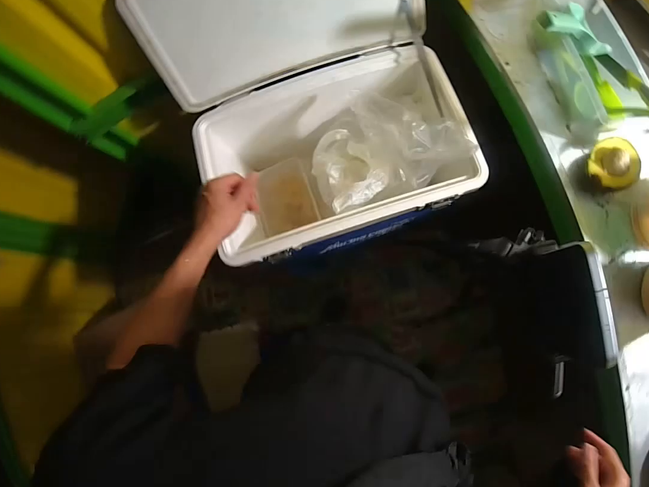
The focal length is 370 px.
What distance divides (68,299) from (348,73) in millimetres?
1301

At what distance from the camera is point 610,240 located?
47.7 centimetres

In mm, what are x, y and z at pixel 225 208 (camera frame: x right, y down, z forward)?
(-146, -52, 530)

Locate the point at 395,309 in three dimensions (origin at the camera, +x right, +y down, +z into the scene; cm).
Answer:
(27.0, 25.2, 137.9)

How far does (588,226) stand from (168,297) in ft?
2.093

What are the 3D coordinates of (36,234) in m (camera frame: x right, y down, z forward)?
(-1.099, -0.058, 1.084)

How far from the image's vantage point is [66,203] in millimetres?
1296

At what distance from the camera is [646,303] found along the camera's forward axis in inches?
16.78

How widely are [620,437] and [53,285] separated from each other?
1.729 metres

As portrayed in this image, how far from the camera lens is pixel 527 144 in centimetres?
55.9

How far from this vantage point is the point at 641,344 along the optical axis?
1.431ft

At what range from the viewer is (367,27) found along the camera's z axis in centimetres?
60.7

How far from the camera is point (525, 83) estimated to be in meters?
0.528

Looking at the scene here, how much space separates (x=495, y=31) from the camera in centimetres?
55.5

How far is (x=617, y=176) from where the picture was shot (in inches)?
17.06

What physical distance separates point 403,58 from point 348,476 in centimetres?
69.5

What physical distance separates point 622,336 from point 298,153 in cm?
77.0
